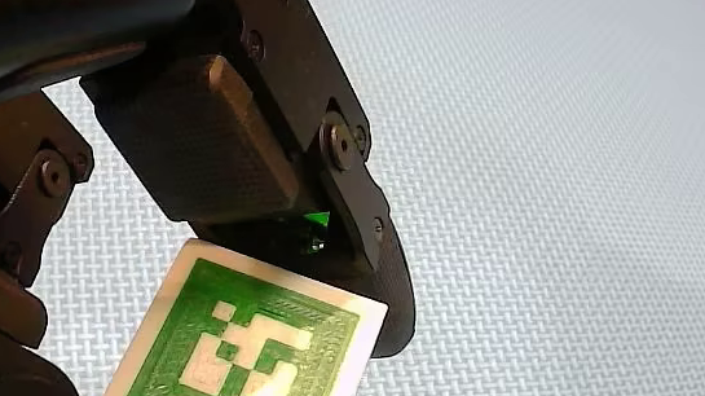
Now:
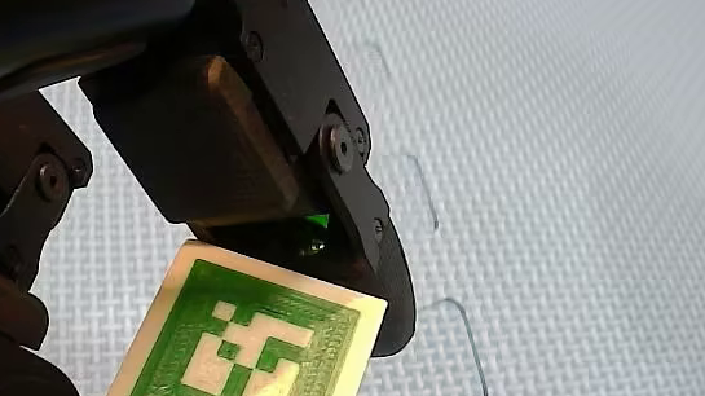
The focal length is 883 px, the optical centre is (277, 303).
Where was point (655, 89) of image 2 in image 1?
[593, 156]
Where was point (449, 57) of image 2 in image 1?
[393, 132]
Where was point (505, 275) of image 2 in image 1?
[441, 358]
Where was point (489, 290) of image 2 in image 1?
[427, 374]
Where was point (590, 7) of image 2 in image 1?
[532, 68]
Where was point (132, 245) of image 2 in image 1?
[99, 336]
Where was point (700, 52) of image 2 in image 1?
[640, 110]
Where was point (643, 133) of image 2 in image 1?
[579, 204]
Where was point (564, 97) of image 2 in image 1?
[503, 170]
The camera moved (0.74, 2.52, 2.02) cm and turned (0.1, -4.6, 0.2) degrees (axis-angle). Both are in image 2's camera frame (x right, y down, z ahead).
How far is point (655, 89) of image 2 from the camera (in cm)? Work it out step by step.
Same point in image 1: (593, 156)
Lens distortion: too large to triangulate
Depth ≈ 32.9 cm
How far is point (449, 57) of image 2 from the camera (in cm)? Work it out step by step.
Same point in image 1: (393, 132)
Lens distortion: too large to triangulate
Depth ≈ 31.1 cm
